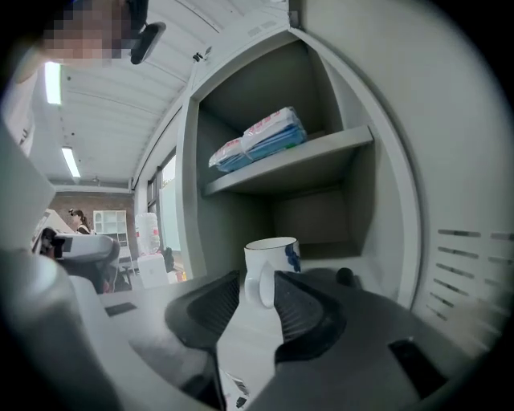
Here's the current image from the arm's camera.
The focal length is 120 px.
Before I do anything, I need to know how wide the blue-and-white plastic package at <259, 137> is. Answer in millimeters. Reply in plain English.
The real-world width of the blue-and-white plastic package at <259, 137> is close to 41 millimeters.
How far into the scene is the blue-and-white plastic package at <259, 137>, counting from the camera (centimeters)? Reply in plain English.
The blue-and-white plastic package at <259, 137> has a depth from the camera of 12.8 centimeters.
